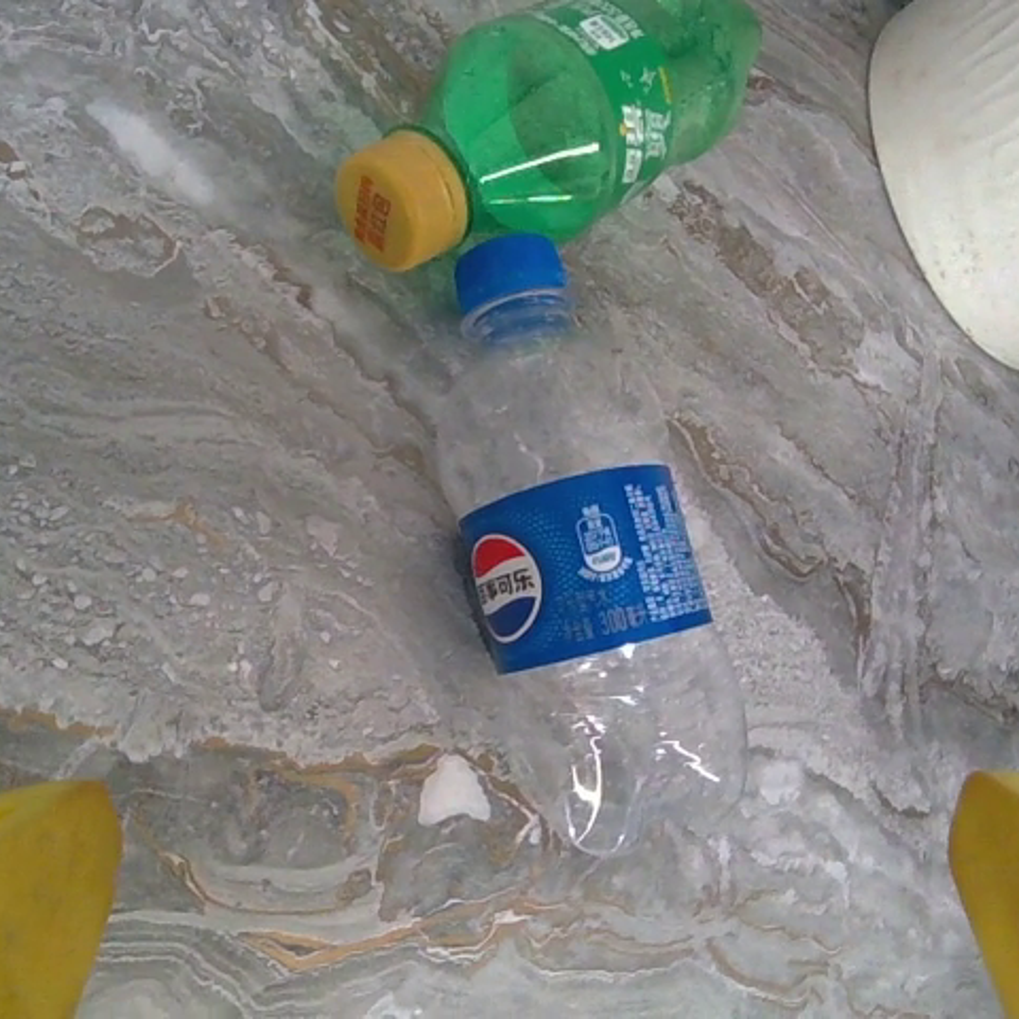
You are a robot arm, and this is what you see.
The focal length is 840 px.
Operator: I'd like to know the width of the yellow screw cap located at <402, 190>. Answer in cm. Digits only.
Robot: 3.0
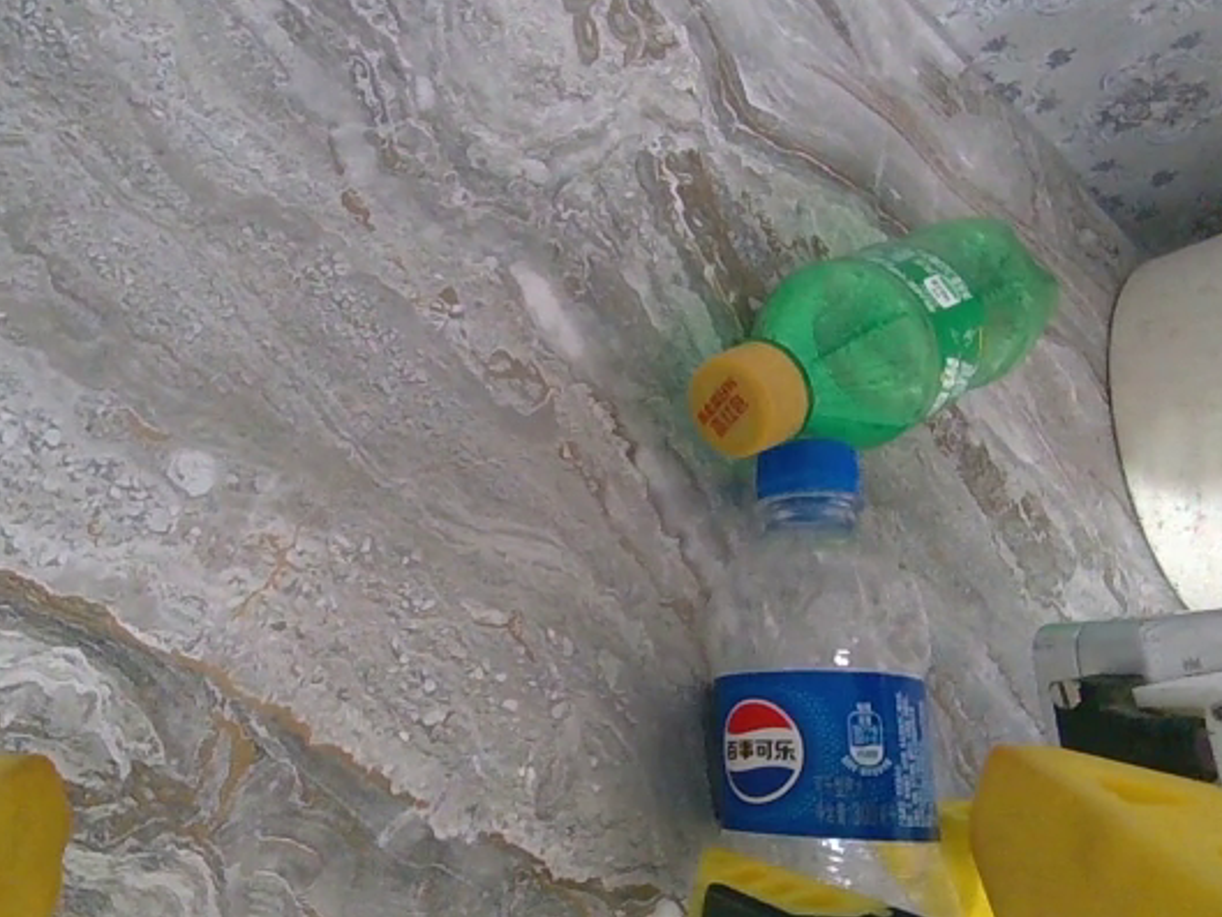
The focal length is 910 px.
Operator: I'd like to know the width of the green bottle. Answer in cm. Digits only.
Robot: 5.6
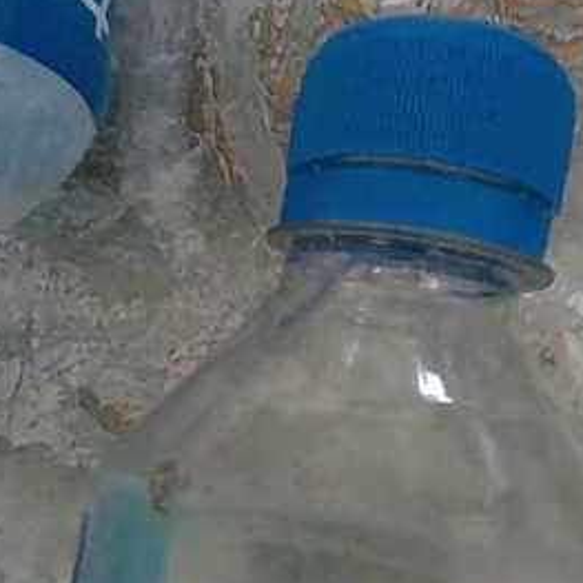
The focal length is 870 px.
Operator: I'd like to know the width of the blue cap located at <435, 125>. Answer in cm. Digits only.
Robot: 2.8
